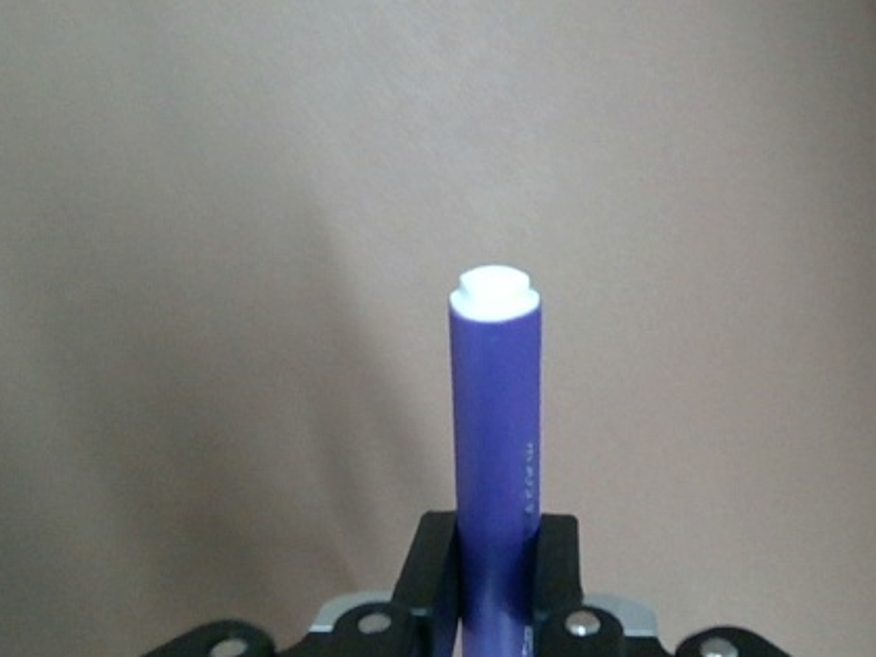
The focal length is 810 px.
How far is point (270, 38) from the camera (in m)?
0.34
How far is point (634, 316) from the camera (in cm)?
38.2
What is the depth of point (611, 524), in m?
0.39
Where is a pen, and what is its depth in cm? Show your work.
Pixel: (498, 459)
Edges: (456, 508), (540, 508)
Size in the image = 540 - 456 = 84 px
True size ≈ 1.5 cm
Distance = focal length · true size / size in the image = 810 · 1.5 / 84 = 14.5 cm
